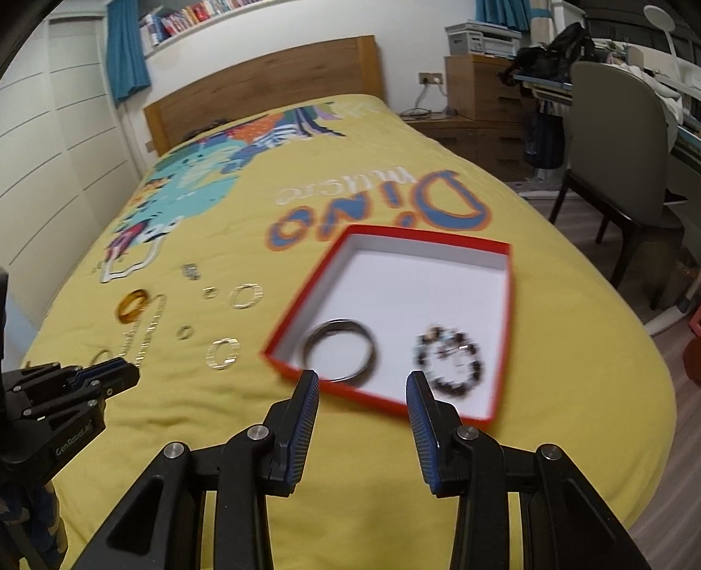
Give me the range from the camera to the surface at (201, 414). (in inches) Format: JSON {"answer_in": 9.3}
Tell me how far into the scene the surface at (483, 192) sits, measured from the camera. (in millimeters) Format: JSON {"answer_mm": 465}
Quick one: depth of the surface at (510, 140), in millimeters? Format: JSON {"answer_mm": 1406}
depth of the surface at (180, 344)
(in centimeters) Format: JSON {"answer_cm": 31.0}
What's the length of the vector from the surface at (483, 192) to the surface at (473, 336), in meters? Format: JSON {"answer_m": 0.331}
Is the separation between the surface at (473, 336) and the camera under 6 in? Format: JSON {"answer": false}
